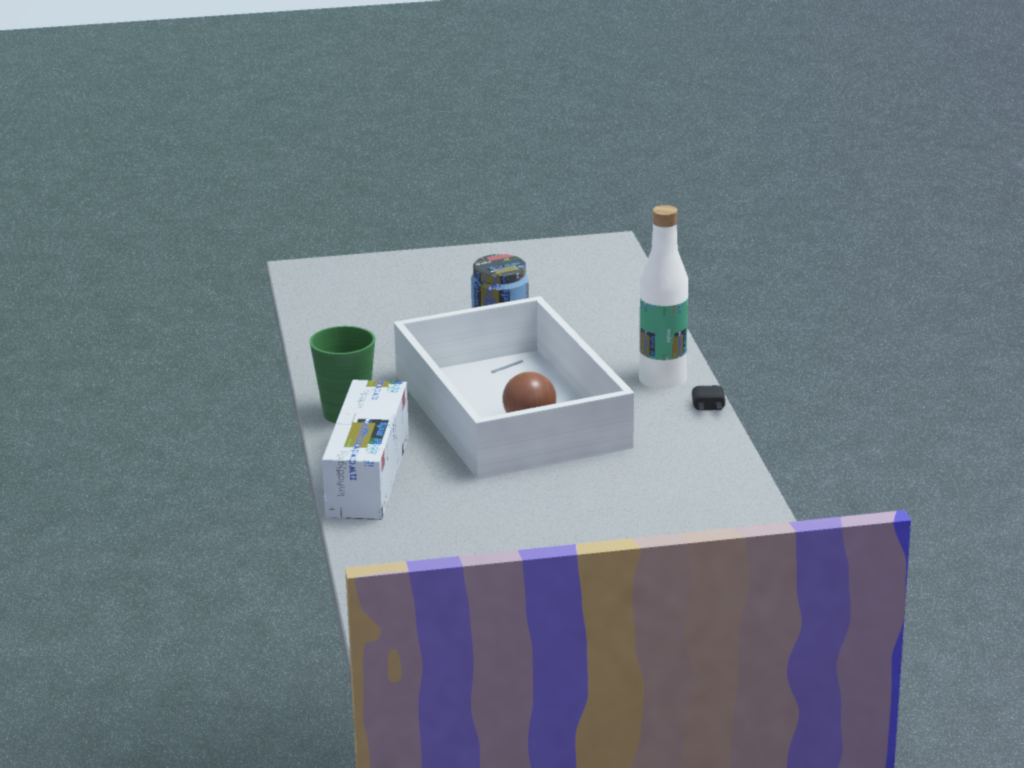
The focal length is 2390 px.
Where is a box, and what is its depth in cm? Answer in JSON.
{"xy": [365, 450], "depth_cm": 272.2}
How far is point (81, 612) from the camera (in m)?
4.26
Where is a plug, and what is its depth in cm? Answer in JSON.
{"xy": [708, 397], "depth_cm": 295.4}
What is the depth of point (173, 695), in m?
4.02
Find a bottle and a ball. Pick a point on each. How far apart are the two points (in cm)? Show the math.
Bottle: pixel (663, 307), depth ~ 296.9 cm
Ball: pixel (528, 392), depth ~ 288.8 cm
Offset across the image ~ 19.8 cm
Depth offset = 296.9 - 288.8 = 8.1 cm
Straight-line distance = sqrt(offset across the image**2 + depth offset**2) = sqrt(19.8**2 + 8.1**2) = 21.4 cm
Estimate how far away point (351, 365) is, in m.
2.90
